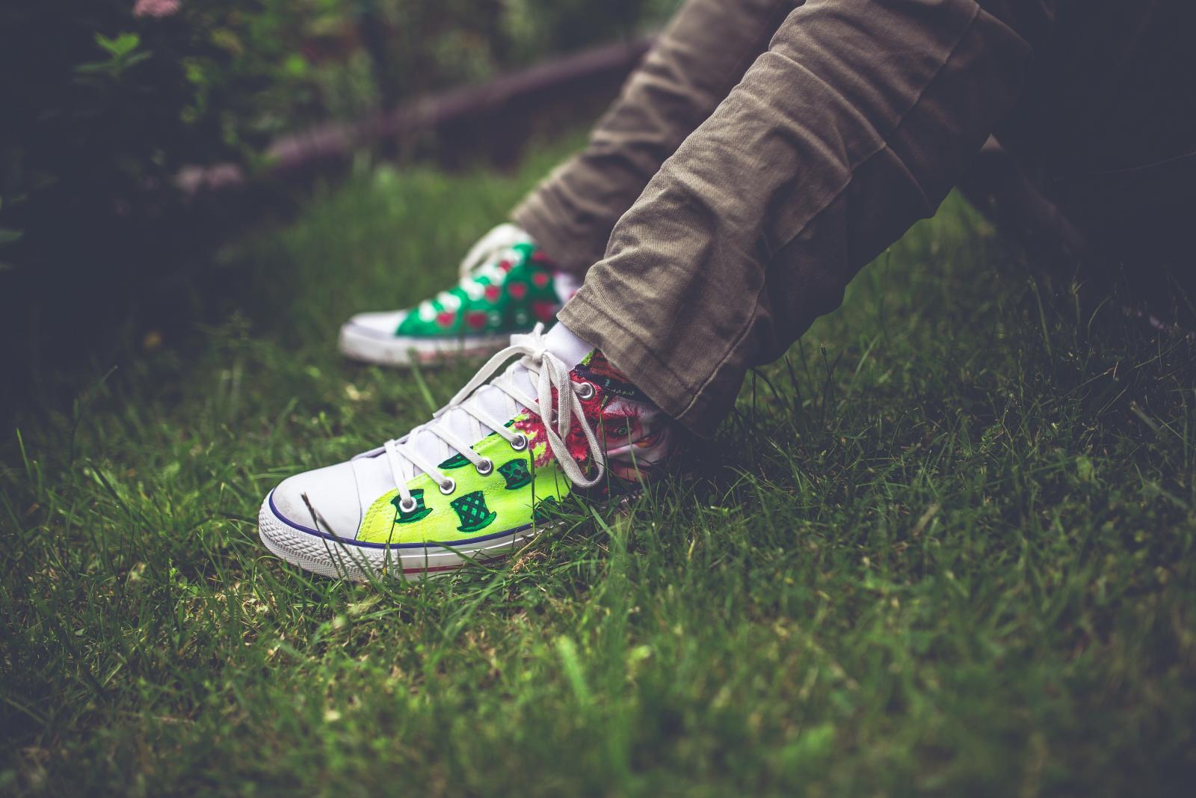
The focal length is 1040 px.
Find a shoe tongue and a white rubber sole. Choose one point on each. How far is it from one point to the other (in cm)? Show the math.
Shoe tongue: at (499, 399), depth ≈ 68.7 cm
White rubber sole: at (377, 556), depth ≈ 67.6 cm
Difference across the image ≈ 12.9 cm
Depth difference = 68.7 − 67.6 = 1.1 cm
Total distance = √(difference across the image² + depth difference²) = √(12.9² + 1.1²) = 12.9 cm
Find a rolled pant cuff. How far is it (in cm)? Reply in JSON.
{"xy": [651, 367], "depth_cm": 62.2}
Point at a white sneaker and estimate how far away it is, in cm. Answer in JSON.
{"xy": [474, 468], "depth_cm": 68.1}
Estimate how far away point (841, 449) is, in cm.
69.1
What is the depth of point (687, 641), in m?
0.569
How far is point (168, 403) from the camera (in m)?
0.927
